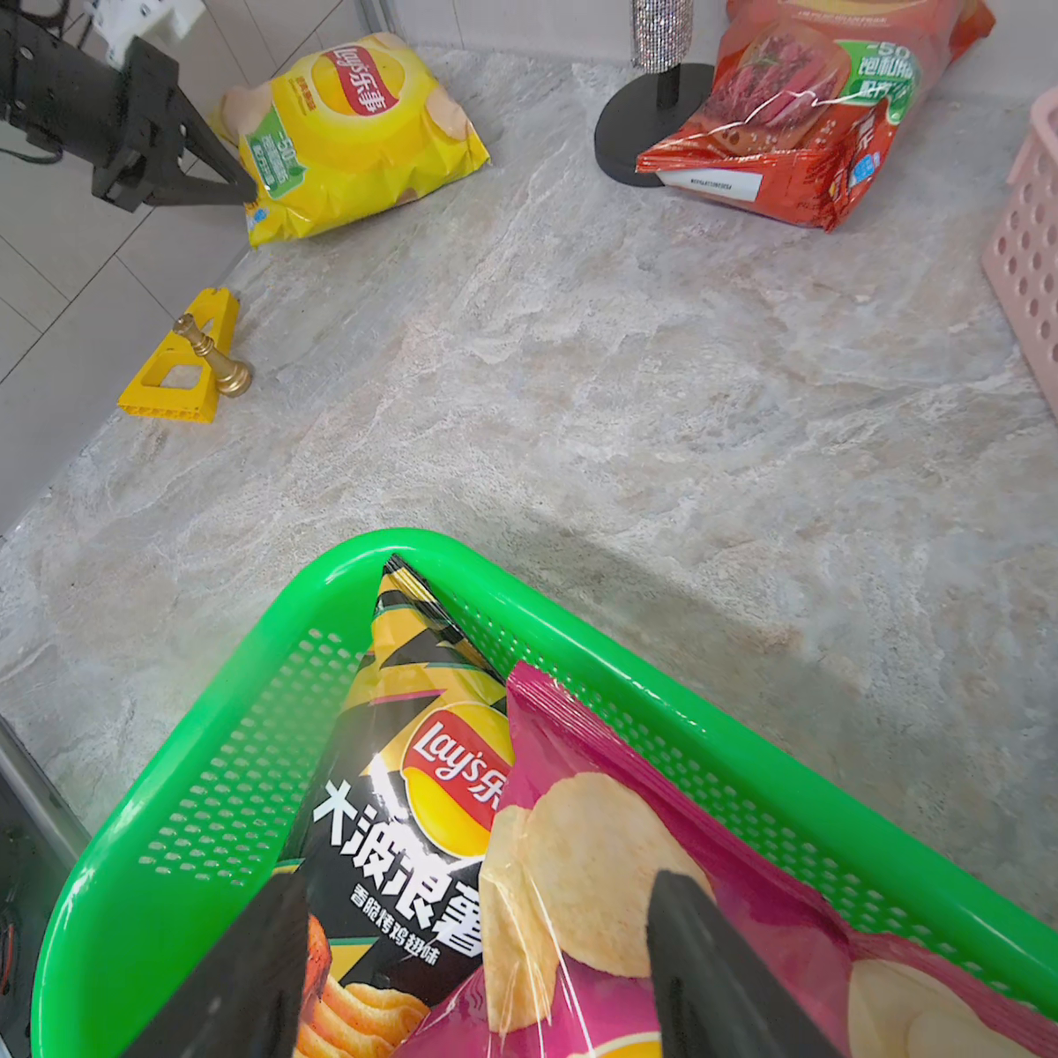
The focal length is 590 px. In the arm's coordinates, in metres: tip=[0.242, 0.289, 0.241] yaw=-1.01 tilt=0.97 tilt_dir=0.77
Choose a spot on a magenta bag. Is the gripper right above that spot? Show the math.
Magenta bag: pixel (582, 846)
Spot straight below the gripper: (569, 894)
Gap right in the image ≈ 0.004 m
Gap up in the image ≈ 0.012 m
Image right, in the arm's axes = (cos(yaw), sin(yaw)) = (cos(-1.01), sin(-1.01)) = (0.532, -0.847)
Image up, in the arm's axes = (-sin(yaw), cos(yaw)) = (0.847, 0.532)
Move = gap right * image right + gap up * image up = 0.004 * (0.532, -0.847) + 0.012 * (0.847, 0.532) = (0.012, 0.003) m
New position = tip + move = (0.242, 0.289) + (0.012, 0.003) = (0.254, 0.292) m
Distance to move = sqrt(0.012^2 + 0.003^2) = 0.012 m
Lined up (within 0.02 m)? 0.012 < 0.02, so yes
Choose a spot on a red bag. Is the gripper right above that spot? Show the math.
Red bag: pixel (829, 68)
Spot straight below the gripper: (569, 894)
Gap right in the image ≈ 0.166 m
Gap up in the image ≈ 0.387 m
Image right, in the arm's axes = (cos(yaw), sin(yaw)) = (cos(-1.01), sin(-1.01)) = (0.532, -0.847)
Image up, in the arm's axes = (-sin(yaw), cos(yaw)) = (0.847, 0.532)
Move = gap right * image right + gap up * image up = 0.166 * (0.532, -0.847) + 0.387 * (0.847, 0.532) = (0.416, 0.065) m
New position = tip + move = (0.242, 0.289) + (0.416, 0.065) = (0.658, 0.354) m
Distance to move = sqrt(0.416^2 + 0.065^2) = 0.421 m
Lined up (within 0.02 m)? 0.421 >= 0.02, so no
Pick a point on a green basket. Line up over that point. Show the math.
Green basket: pixel (182, 853)
Spot straight below the gripper: (569, 894)
Gap right in the image ≈ -0.202 m
Gap up in the image ≈ 0.015 m
Image right, in the arm's axes = (cos(yaw), sin(yaw)) = (cos(-1.01), sin(-1.01)) = (0.532, -0.847)
Image up, in the arm's axes = (-sin(yaw), cos(yaw)) = (0.847, 0.532)
Move = gap right * image right + gap up * image up = -0.202 * (0.532, -0.847) + 0.015 * (0.847, 0.532) = (-0.095, 0.179) m
New position = tip + move = (0.242, 0.289) + (-0.095, 0.179) = (0.147, 0.468) m
Distance to move = sqrt((-0.095)^2 + 0.179^2) = 0.203 m
Lined up to begin with (within 0.02 m)? 0.203 >= 0.02, so no
